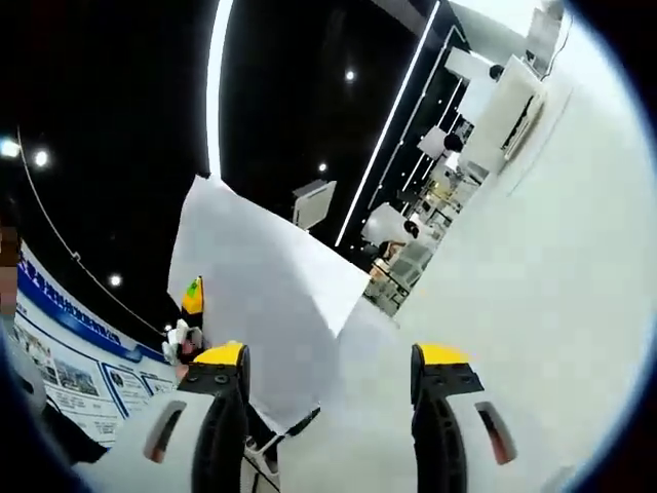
- pixel 401,79 observed depth (m): 3.04
- pixel 425,88 vs pixel 346,84 nearer: pixel 346,84
- closer to camera (pixel 182,332 vs pixel 486,383): pixel 486,383
- pixel 377,221 distance to camera (m): 6.71
